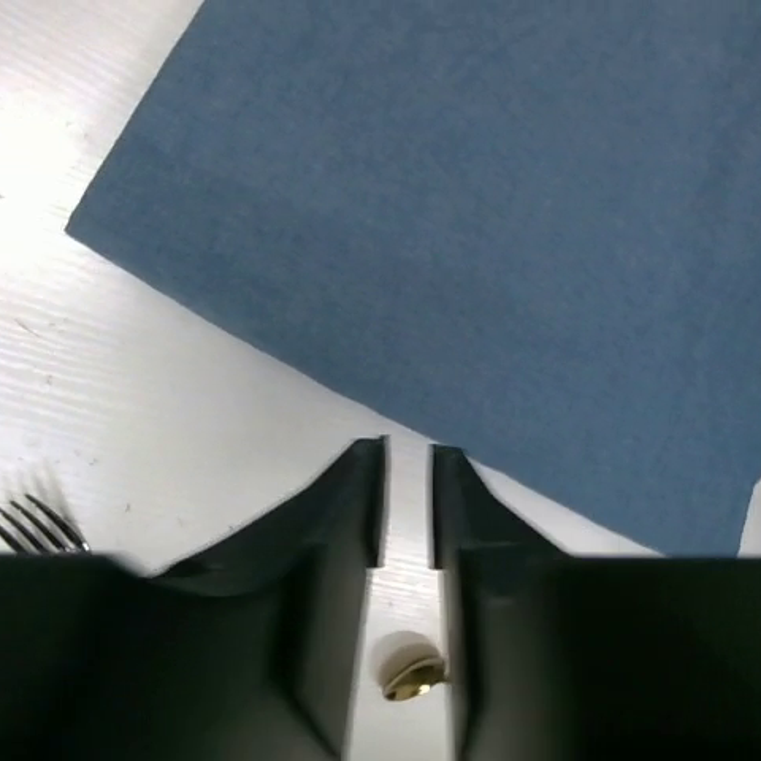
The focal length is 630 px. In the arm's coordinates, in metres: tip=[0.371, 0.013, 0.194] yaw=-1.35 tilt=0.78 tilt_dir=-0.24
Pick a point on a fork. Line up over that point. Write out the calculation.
Fork: pixel (26, 531)
Spot straight below the gripper: (276, 352)
Error right in the picture ≈ -0.118 m
Error up in the picture ≈ -0.079 m
Picture right, in the arm's axes = (cos(yaw), sin(yaw)) = (cos(-1.35), sin(-1.35)) = (0.219, -0.976)
Picture up, in the arm's axes = (-sin(yaw), cos(yaw)) = (0.976, 0.219)
Move = error right × picture right + error up × picture up = -0.118 × (0.219, -0.976) + (-0.079) × (0.976, 0.219) = (-0.103, 0.098) m
Target = tip + move = (0.371, 0.013) + (-0.103, 0.098) = (0.268, 0.111) m
Distance to move = √((-0.103)² + 0.098²) = 0.142 m
Lined up before moving (within 0.02 m)? 0.142 ≥ 0.02, so no
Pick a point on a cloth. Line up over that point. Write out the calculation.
Cloth: pixel (562, 233)
Spot straight below the gripper: (276, 352)
Error right in the picture ≈ 0.164 m
Error up in the picture ≈ 0.060 m
Picture right, in the arm's axes = (cos(yaw), sin(yaw)) = (cos(-1.35), sin(-1.35)) = (0.219, -0.976)
Picture up, in the arm's axes = (-sin(yaw), cos(yaw)) = (0.976, 0.219)
Move = error right × picture right + error up × picture up = 0.164 × (0.219, -0.976) + 0.060 × (0.976, 0.219) = (0.094, -0.147) m
Target = tip + move = (0.371, 0.013) + (0.094, -0.147) = (0.465, -0.134) m
Distance to move = √(0.094² + (-0.147)²) = 0.174 m
Lined up before moving (within 0.02 m)? 0.174 ≥ 0.02, so no
